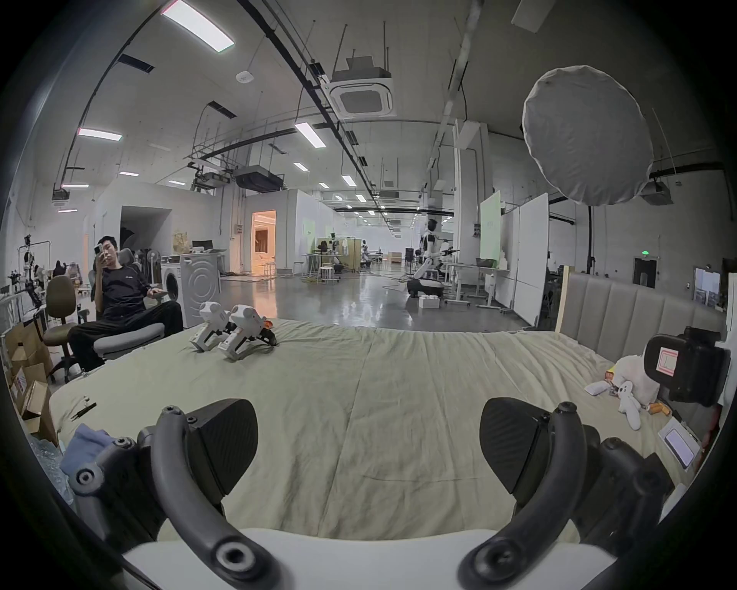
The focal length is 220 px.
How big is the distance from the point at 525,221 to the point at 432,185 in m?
4.884

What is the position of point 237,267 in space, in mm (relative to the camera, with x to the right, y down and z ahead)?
(-4492, -955, 6532)

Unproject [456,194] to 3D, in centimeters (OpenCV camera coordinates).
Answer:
(253.0, -291.6, 550.8)

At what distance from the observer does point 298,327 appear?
101.1 centimetres

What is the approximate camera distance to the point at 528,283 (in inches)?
101.04

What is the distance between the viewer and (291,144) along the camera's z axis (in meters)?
5.519

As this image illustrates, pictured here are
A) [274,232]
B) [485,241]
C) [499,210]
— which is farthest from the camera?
[274,232]

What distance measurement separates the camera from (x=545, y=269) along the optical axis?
81.79 inches

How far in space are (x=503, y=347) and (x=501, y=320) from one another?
2.491 meters

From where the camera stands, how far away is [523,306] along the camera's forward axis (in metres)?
2.691

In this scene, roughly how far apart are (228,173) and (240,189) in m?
0.738

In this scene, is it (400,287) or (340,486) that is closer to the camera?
(340,486)

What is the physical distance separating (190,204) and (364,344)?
25.495 ft

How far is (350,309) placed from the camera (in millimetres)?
3458

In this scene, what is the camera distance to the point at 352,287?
5207mm

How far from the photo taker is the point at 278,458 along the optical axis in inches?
11.96

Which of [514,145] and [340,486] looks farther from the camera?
[514,145]

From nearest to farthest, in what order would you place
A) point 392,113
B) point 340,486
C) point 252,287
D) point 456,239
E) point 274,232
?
point 340,486
point 392,113
point 252,287
point 456,239
point 274,232

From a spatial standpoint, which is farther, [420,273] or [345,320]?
[420,273]

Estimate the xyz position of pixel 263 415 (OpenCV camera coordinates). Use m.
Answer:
(-0.242, 0.275, 0.414)

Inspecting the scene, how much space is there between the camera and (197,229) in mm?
5468

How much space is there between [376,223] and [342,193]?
1.807 meters

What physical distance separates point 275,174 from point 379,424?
26.191 ft
